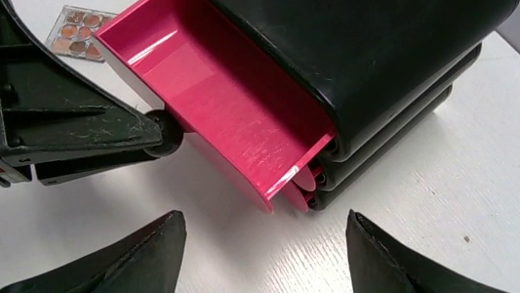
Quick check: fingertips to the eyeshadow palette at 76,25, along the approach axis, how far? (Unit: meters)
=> Around 0.355 m to go.
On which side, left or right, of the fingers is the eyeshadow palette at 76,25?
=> Confirmed: left.
